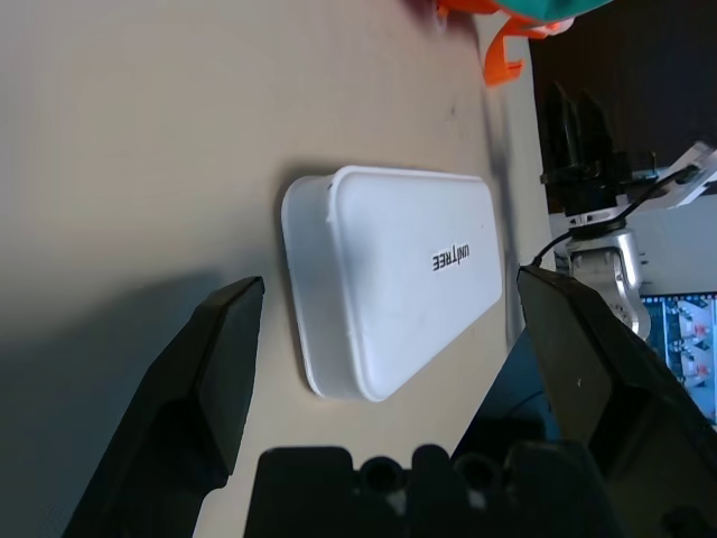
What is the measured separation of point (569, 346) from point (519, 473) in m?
0.039

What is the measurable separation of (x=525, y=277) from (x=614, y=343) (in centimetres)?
3.9

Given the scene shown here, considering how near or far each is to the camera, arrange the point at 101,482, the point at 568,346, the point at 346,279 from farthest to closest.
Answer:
the point at 346,279, the point at 568,346, the point at 101,482

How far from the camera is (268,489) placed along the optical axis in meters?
0.061

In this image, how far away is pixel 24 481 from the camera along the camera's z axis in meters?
0.089

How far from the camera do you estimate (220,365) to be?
88mm

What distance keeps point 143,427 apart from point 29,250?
1.96 inches

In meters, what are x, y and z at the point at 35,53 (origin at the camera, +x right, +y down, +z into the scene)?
(-0.069, -0.046, 0.093)

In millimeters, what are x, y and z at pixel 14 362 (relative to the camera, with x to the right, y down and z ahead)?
(-69, 18, 88)

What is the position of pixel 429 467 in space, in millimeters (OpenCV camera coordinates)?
(10, 28, 63)

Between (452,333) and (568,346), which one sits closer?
(568,346)

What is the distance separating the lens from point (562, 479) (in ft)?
0.198

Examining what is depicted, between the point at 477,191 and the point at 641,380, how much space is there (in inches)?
9.19

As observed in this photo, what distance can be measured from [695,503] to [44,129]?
0.135 meters

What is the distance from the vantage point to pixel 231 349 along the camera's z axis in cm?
9.6

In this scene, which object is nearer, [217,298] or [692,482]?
[692,482]

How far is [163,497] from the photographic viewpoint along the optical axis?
7.2 cm

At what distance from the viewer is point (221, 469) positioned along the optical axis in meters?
0.087

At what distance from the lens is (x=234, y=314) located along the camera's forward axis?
0.327 feet

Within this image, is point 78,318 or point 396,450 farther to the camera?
point 396,450

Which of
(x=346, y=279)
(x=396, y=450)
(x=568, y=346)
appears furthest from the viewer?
(x=396, y=450)

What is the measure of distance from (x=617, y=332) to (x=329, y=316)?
0.308 ft

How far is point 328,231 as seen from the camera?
0.151 m
